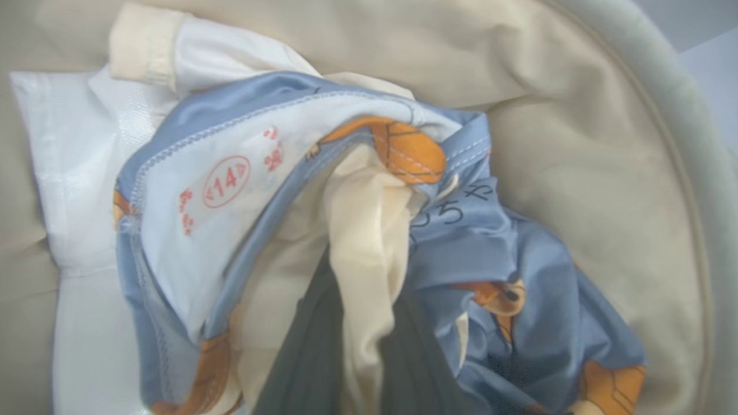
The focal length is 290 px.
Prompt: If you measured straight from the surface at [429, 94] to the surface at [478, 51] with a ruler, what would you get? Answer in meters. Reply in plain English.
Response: The surface at [478, 51] lies at a distance from the surface at [429, 94] of about 0.026 m.

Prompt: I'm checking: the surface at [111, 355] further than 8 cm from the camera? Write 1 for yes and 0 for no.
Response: 1

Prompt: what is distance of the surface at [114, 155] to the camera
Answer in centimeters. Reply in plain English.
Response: Measured from the camera, the surface at [114, 155] is 13.9 cm away.

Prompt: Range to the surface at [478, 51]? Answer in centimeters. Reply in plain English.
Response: The surface at [478, 51] sits 10.6 cm from the camera.

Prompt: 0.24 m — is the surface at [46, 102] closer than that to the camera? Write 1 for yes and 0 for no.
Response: 1

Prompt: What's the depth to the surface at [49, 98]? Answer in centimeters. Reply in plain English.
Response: From the lens, the surface at [49, 98] is about 12.0 cm away.

